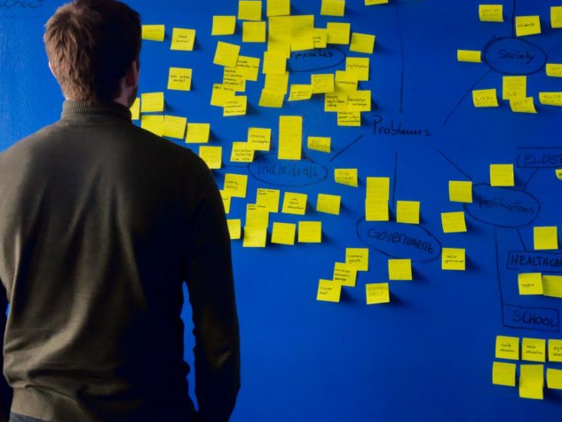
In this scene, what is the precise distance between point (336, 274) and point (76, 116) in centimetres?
132

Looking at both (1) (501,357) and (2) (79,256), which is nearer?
(2) (79,256)

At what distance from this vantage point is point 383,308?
86.8 inches

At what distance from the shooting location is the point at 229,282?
3.91 feet

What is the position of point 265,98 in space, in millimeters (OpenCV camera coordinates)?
(-56, -419, 2246)

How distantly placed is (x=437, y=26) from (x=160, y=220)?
4.74 ft

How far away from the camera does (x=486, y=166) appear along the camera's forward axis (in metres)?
2.11

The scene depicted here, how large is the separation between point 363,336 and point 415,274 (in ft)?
0.97

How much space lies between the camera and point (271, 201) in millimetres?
2264

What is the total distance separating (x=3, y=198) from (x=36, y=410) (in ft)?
1.29

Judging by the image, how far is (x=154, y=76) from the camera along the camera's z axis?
2327mm

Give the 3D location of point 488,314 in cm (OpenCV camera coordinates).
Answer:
(74, 37, 213)

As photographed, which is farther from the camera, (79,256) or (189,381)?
(189,381)

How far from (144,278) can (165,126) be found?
4.37 ft

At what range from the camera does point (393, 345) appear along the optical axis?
2.21 metres

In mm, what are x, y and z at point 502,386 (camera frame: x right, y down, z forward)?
(783, 623, 2132)

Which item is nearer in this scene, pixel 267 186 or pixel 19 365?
pixel 19 365

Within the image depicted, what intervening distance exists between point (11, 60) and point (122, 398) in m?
1.80

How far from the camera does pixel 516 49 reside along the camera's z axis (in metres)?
2.07

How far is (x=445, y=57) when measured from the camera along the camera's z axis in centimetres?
212

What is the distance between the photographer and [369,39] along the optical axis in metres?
2.17
